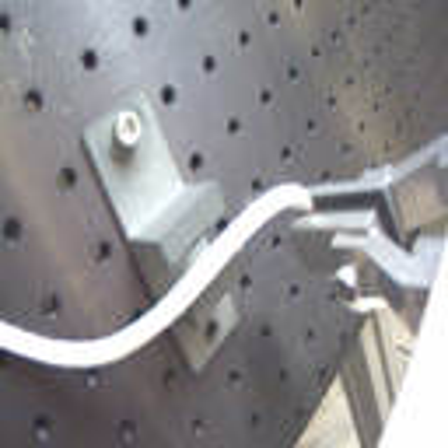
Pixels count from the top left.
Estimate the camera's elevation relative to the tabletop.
About 13 cm

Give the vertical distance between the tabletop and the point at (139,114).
About 0 cm

